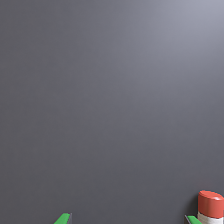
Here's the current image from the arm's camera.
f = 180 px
Work out how far pixel (2, 58) is from the camera's viewpoint. No need to be exact. Answer: 12 cm.
Along the viewing direction, how far away is pixel (44, 22)? No need to be exact. Answer: 13 cm.
how far away is pixel (79, 166) from the camera in this shot
No need to be exact. Answer: 12 cm.
For this image, determine the depth of pixel (170, 150). No need to be exact. Answer: 13 cm.
